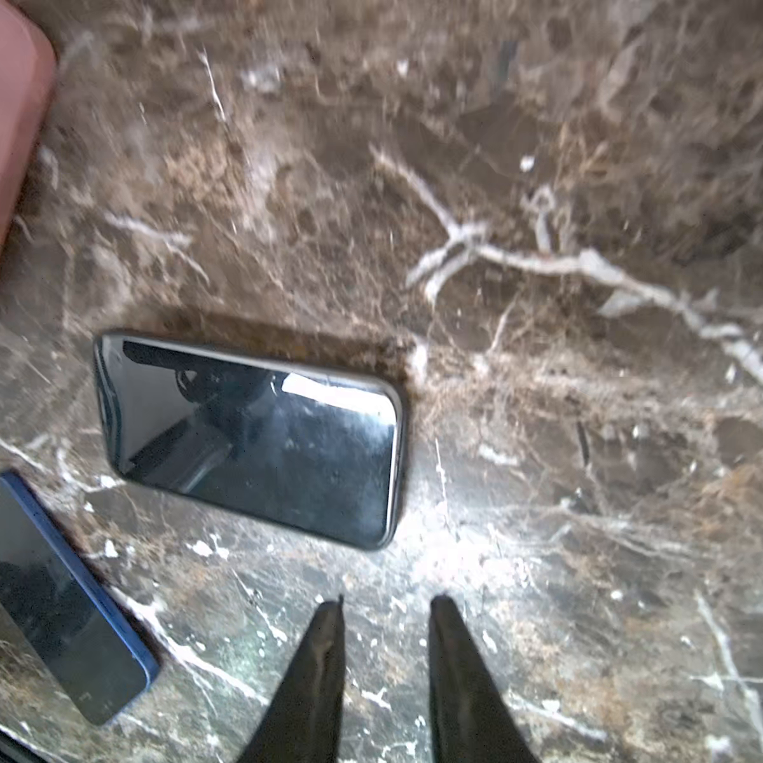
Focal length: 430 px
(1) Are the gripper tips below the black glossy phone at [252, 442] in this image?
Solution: Yes.
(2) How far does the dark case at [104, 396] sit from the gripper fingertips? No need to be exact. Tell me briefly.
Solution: 7 inches.
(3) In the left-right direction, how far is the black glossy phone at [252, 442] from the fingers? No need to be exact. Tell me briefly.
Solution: Around 2 inches to the left.
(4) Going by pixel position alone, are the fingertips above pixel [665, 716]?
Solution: Yes.
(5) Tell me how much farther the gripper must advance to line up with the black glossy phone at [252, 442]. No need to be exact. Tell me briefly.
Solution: The black glossy phone at [252, 442]: 4 inches.
